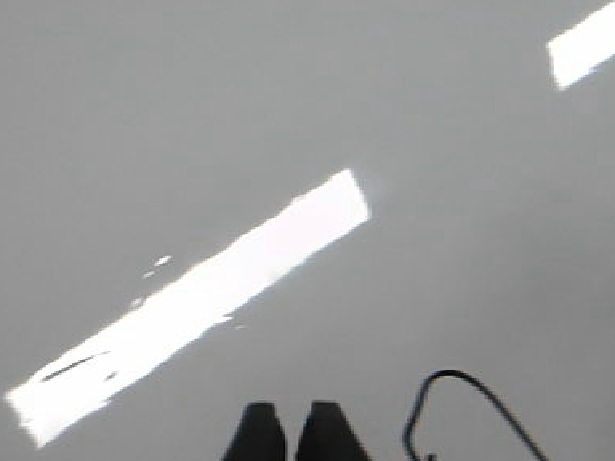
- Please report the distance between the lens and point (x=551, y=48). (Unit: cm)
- ~44.9 cm
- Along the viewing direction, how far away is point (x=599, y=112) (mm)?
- ~424 mm
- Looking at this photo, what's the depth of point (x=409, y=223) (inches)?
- ~14.5 in
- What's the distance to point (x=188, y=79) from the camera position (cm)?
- ~40.5 cm
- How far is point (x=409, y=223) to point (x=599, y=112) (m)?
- ~0.134 m
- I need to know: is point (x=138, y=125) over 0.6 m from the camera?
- nope
